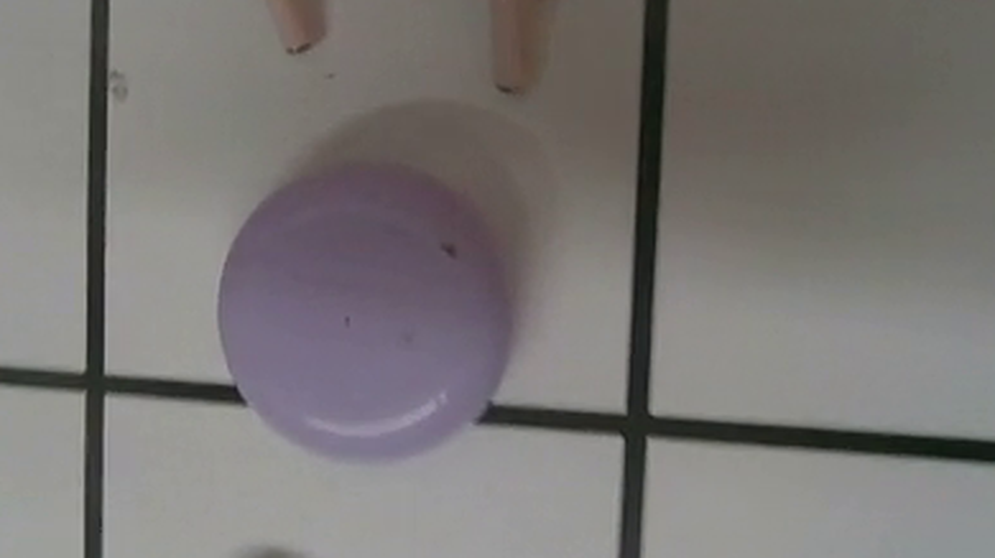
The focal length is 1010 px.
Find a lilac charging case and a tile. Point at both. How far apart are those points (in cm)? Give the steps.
Lilac charging case: pixel (366, 304), depth ~ 15.6 cm
Tile: pixel (927, 233), depth ~ 15.5 cm
Gap across the image ~ 8.8 cm
Depth gap = 15.6 - 15.5 = 0.1 cm
Straight-line distance = sqrt(gap across the image**2 + depth gap**2) = sqrt(8.8**2 + 0.1**2) = 8.8 cm
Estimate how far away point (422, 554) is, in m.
0.177
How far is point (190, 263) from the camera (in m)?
0.185
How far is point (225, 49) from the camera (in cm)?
18.1
